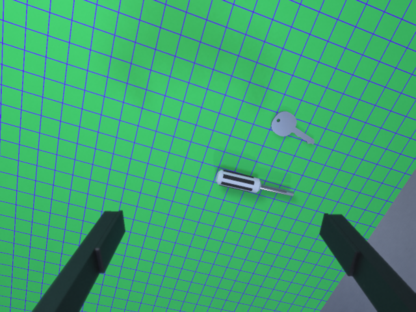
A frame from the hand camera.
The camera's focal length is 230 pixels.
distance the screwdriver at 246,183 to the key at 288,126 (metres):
0.080
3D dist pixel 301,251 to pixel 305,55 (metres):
0.257
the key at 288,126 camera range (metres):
0.255
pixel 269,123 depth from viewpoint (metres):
0.257
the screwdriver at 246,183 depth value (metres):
0.261
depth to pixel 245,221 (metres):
0.299
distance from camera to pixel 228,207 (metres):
0.291
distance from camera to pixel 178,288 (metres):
0.335
